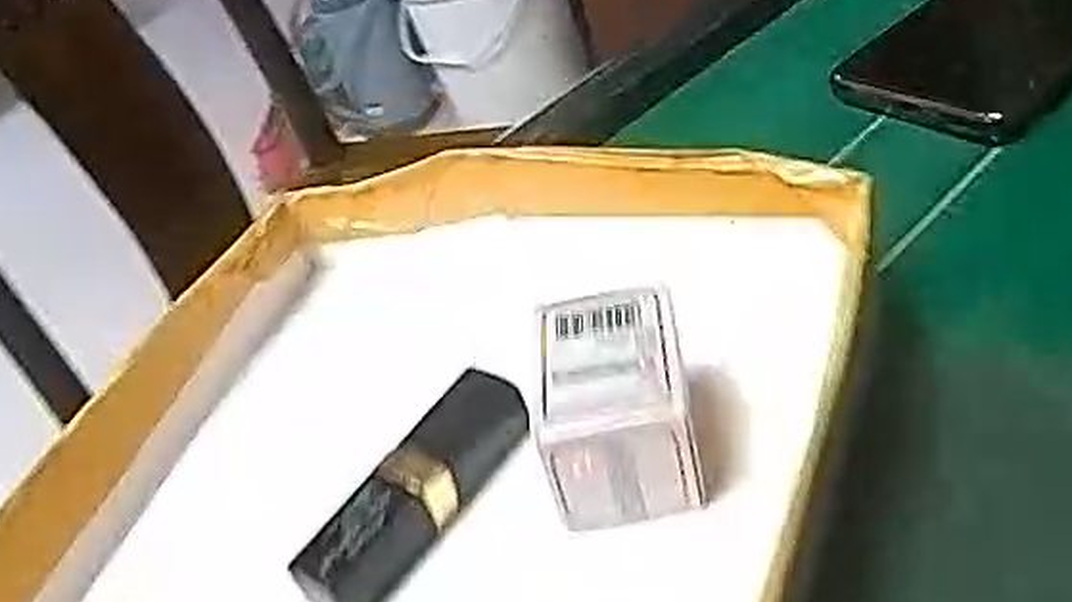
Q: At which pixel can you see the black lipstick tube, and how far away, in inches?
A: (413, 495), 10.9 inches
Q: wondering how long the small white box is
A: Best guess, 2.1 inches.
